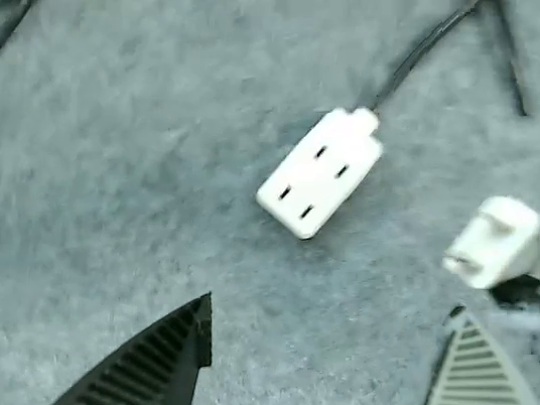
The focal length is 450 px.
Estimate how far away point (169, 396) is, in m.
0.10
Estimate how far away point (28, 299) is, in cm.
22.5
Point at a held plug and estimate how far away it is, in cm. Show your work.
Pixel: (497, 243)
Edge pixels: (470, 287), (530, 208)
Span in the image = sqrt((530 - 470)^2 + (287 - 208)^2) = 99 px
Actual span: about 2.5 cm
Distance = focal length * actual span / span in the image = 450 * 2.5 / 99 = 11.4 cm
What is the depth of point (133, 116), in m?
0.21
